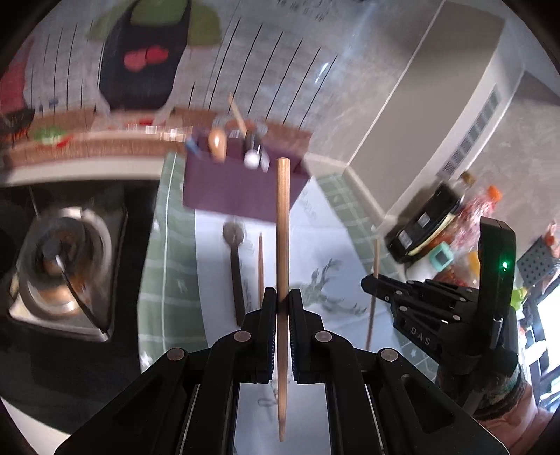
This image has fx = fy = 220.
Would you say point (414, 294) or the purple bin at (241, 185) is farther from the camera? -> the purple bin at (241, 185)
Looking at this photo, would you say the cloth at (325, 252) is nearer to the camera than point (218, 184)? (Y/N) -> N
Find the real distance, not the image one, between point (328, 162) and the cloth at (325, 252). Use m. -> 0.270 m
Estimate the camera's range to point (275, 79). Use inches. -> 13.1 in
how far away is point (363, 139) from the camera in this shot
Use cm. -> 49.8 cm
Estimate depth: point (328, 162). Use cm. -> 52.9 cm
